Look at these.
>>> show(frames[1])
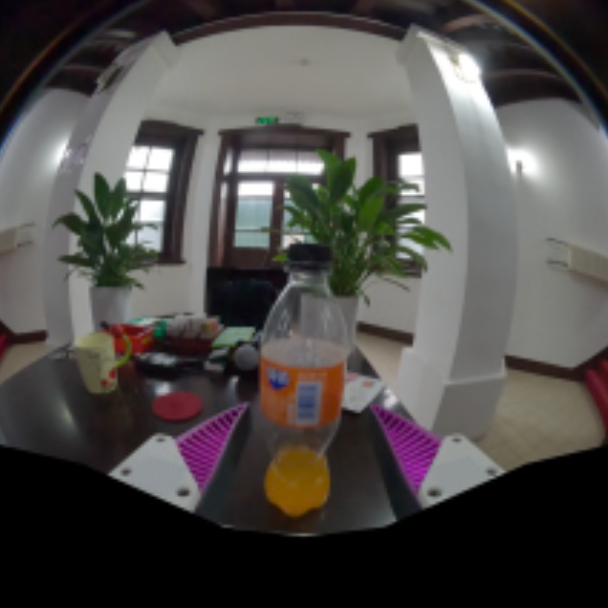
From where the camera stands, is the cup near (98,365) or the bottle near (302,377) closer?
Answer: The bottle.
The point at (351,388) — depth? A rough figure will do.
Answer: 46 centimetres.
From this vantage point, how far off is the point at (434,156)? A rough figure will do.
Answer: 108 centimetres.
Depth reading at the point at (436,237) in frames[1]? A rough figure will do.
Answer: 55 centimetres.
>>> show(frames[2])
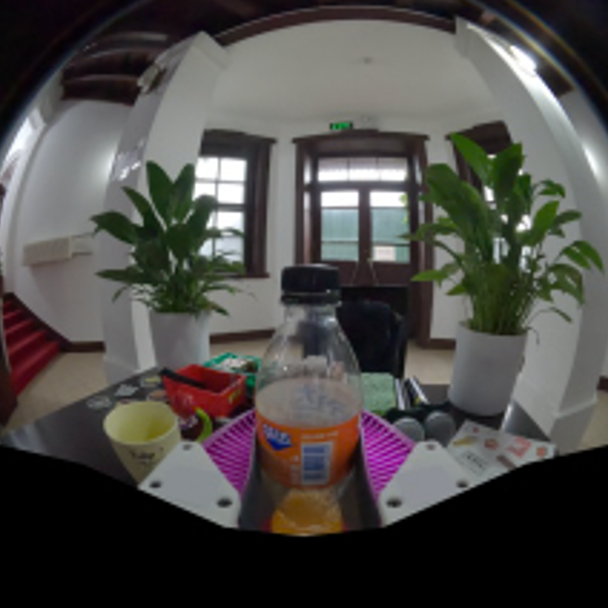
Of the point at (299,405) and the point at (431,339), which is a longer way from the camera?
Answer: The point at (431,339).
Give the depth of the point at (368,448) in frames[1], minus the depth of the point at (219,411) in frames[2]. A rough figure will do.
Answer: -9 centimetres.
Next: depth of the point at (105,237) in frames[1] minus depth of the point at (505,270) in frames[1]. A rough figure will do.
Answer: -42 centimetres.
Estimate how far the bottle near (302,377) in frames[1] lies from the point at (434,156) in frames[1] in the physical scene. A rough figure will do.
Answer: 148 centimetres.
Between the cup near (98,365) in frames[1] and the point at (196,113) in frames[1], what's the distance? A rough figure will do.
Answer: 424 centimetres.
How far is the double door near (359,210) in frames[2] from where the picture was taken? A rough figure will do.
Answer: 345 centimetres.
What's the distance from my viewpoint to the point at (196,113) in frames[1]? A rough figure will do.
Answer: 279 centimetres.
